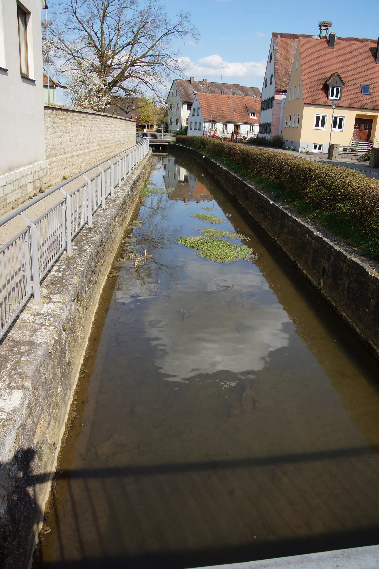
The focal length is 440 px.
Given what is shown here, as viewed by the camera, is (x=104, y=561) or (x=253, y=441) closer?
(x=104, y=561)

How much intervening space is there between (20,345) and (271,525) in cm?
251

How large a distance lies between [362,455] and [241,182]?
15.1 m

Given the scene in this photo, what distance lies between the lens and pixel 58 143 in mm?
13789

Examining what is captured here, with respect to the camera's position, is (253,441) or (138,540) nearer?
(138,540)

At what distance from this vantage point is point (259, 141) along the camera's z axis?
141 ft

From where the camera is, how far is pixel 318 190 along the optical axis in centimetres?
1066

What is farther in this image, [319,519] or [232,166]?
[232,166]

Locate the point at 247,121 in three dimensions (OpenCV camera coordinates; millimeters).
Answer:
(8406, -23603, 64500)

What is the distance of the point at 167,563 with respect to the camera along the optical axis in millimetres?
3178

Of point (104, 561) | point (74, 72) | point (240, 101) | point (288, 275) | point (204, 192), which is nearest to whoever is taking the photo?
point (104, 561)

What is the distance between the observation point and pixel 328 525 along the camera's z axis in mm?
3535

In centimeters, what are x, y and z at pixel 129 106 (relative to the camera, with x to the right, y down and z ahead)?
(-567, -1684, 4203)

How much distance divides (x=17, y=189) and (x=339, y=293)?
6.83 meters

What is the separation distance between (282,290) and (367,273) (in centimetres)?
231

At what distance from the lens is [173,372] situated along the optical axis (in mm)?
5422

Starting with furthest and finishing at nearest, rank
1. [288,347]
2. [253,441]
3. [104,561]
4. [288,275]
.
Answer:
[288,275] > [288,347] > [253,441] > [104,561]

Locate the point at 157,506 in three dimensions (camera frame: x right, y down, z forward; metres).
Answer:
(-0.26, 1.80, 3.59)

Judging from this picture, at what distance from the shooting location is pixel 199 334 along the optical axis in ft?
20.8

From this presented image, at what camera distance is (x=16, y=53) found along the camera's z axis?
9625 mm

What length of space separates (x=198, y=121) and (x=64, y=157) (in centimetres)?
5328

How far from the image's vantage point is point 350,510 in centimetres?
369

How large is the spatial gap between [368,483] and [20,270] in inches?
146
